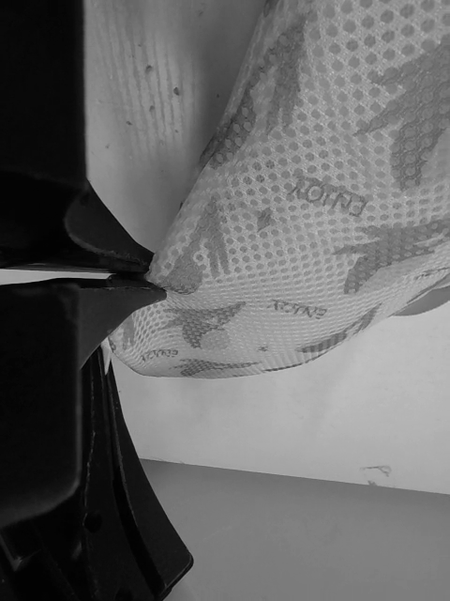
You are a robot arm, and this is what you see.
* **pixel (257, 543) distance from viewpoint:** 0.615 metres
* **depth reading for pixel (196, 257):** 0.115 metres
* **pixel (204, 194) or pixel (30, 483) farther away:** pixel (204, 194)
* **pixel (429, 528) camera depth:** 0.625 metres
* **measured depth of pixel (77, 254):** 0.066 metres
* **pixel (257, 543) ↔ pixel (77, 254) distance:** 0.692 metres
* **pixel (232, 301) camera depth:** 0.134 metres
